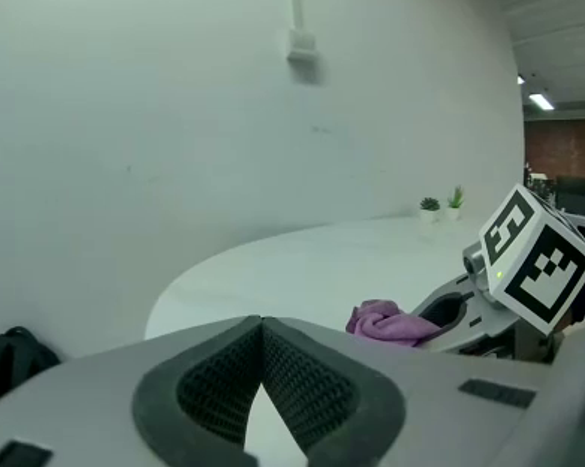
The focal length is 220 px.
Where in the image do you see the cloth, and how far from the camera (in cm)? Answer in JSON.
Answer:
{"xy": [389, 319], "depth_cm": 22.3}

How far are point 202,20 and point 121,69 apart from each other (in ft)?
0.922

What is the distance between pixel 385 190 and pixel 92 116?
1011mm

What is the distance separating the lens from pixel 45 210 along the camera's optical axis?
16.90 inches

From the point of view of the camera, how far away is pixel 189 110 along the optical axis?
0.524 meters

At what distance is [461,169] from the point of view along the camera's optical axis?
1.012 meters

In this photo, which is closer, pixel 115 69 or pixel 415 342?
pixel 415 342

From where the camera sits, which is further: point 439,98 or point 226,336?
point 439,98

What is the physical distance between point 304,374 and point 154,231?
0.640m

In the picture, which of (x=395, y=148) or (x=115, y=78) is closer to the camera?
(x=115, y=78)

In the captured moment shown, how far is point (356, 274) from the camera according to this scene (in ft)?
1.481

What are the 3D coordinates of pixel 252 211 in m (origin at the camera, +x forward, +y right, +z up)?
(0.671, -0.121, 0.065)

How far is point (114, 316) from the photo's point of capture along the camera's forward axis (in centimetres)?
59.5

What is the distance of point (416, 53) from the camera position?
0.753 m

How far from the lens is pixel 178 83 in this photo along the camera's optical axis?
19.30 inches

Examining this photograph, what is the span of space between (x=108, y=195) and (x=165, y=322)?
45.9cm

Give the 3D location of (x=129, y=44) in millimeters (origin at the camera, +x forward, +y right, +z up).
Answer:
(398, -443, 530)

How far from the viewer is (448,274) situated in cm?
43.3
